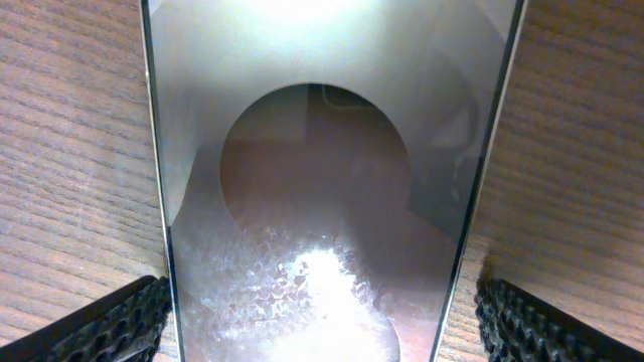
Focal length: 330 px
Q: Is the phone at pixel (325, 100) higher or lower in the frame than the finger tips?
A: higher
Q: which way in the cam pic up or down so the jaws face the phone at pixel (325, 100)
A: up
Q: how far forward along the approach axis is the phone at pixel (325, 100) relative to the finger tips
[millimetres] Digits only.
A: 9
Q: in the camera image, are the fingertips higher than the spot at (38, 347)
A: yes
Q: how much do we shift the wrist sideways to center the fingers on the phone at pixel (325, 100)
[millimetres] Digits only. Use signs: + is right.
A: 1
